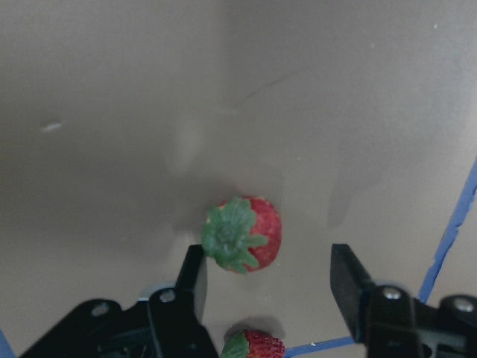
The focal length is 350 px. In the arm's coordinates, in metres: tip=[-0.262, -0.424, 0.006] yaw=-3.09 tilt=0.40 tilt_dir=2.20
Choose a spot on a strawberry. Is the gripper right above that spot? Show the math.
Strawberry: pixel (242, 227)
Spot straight below the gripper: (263, 246)
Gap right in the picture ≈ -0.015 m
Gap up in the picture ≈ 0.038 m
Picture right, in the arm's axes = (cos(yaw), sin(yaw)) = (cos(-3.09), sin(-3.09)) = (-0.999, -0.052)
Picture up, in the arm's axes = (-sin(yaw), cos(yaw)) = (0.052, -0.999)
Move = gap right × picture right + gap up × picture up = -0.015 × (-0.999, -0.052) + 0.038 × (0.052, -0.999) = (0.017, -0.037) m
Target = tip + move = (-0.262, -0.424) + (0.017, -0.037) = (-0.245, -0.461) m
Distance to move = √(0.017² + (-0.037)²) = 0.041 m
Lined up (within 0.02 m)? 0.041 ≥ 0.02, so no
